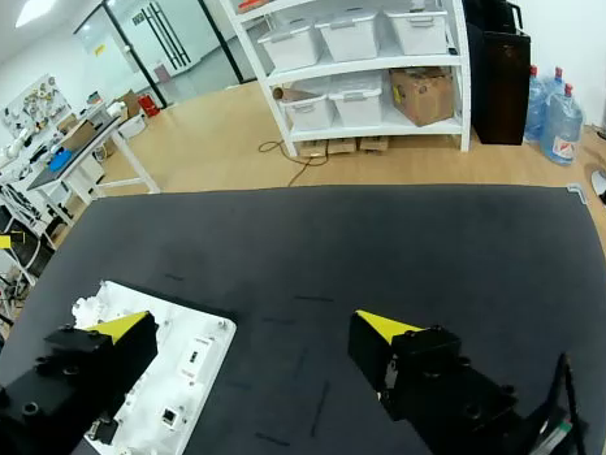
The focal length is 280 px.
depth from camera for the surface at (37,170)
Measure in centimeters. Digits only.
161.9
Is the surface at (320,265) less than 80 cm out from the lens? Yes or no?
yes
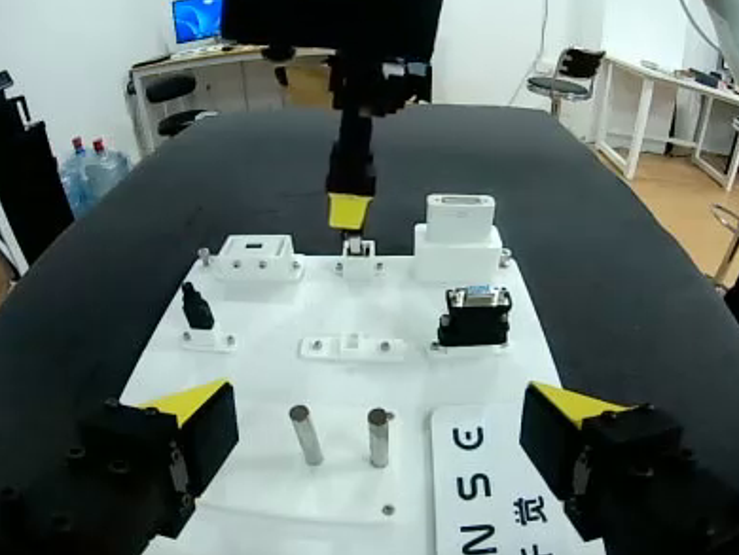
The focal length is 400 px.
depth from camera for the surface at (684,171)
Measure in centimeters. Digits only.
243.0
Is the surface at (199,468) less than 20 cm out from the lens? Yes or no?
yes
